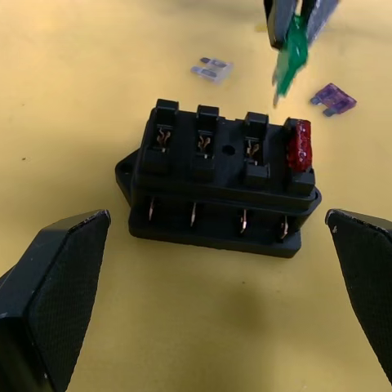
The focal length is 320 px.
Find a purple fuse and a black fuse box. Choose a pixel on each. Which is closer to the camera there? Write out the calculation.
Purple fuse: at (333, 97), depth ≈ 17.8 cm
Black fuse box: at (221, 176), depth ≈ 11.3 cm
Depths: 11.3 < 17.8
Closer to the camera: black fuse box
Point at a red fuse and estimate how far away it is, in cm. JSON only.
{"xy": [298, 145], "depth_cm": 11.4}
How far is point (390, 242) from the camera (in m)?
0.071
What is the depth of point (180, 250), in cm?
12.4
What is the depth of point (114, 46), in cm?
18.9
